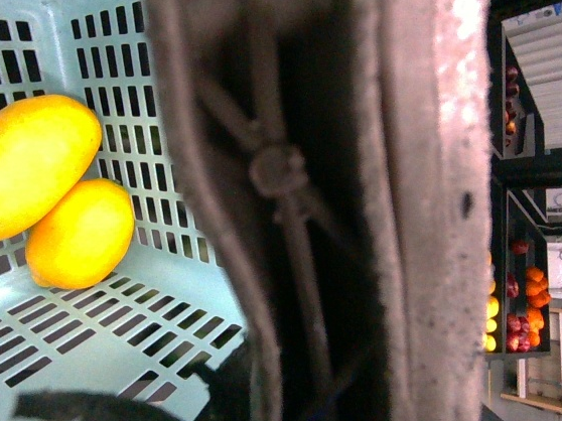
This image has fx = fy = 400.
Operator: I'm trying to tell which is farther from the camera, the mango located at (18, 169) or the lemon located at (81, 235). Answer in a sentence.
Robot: The lemon is further away.
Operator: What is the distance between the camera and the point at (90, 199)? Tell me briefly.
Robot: Maybe 27.4 cm.
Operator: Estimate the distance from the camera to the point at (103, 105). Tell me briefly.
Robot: Somewhere near 28.2 cm.
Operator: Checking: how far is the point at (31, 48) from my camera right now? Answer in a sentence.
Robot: It's about 26.9 cm away.
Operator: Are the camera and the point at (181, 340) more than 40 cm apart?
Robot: no
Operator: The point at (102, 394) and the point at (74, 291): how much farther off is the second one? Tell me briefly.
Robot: Looks like 19.5 cm.
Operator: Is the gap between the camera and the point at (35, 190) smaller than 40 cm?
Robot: yes
